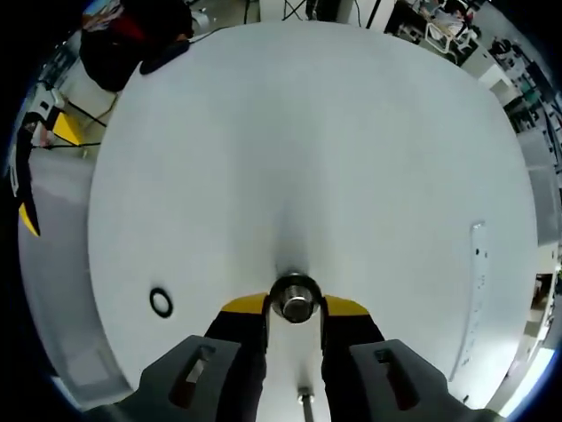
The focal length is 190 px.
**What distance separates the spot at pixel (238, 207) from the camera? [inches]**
6.7 inches

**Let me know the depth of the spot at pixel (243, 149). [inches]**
7.1 inches

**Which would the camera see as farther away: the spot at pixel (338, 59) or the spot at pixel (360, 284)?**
the spot at pixel (338, 59)

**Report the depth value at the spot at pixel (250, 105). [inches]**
7.4 inches

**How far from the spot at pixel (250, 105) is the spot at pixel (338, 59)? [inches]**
6.4 inches

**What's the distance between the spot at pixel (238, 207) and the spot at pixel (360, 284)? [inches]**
5.3 inches

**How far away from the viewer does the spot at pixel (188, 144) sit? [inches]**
7.2 inches

